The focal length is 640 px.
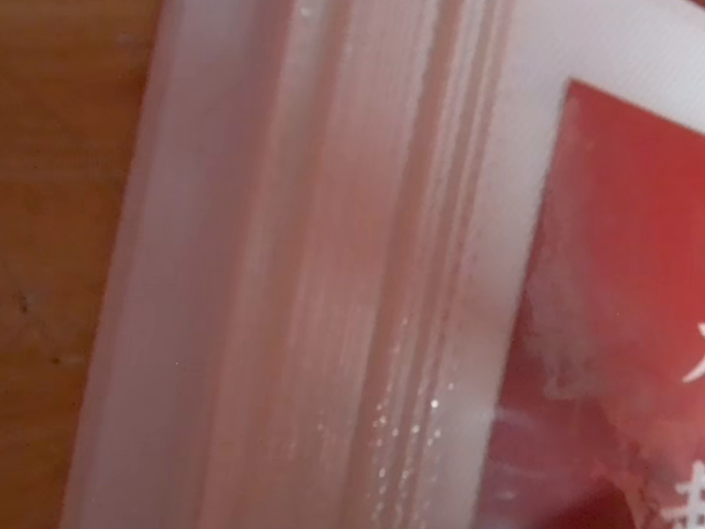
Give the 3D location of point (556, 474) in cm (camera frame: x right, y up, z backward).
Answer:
(3.4, -3.3, -10.0)

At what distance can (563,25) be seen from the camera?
96mm

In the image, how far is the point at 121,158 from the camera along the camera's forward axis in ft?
0.313

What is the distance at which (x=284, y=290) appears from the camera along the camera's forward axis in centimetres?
9.2

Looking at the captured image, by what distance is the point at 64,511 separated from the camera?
9.7 cm

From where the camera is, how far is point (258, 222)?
0.093m

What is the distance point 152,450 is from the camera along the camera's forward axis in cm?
9.6

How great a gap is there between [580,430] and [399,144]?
5.3 cm

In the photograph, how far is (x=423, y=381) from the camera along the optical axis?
0.305 ft

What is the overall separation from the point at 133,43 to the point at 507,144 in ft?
0.175

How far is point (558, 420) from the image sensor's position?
99 mm

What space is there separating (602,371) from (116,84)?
8.3cm

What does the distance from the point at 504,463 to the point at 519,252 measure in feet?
0.103

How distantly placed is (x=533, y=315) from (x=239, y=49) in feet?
0.184

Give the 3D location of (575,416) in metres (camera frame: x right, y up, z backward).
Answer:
(0.037, -0.024, -0.100)

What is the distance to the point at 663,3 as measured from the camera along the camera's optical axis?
0.330ft

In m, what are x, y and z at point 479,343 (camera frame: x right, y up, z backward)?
(0.020, -0.011, -0.095)

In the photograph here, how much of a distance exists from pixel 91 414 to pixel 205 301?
2.1 centimetres
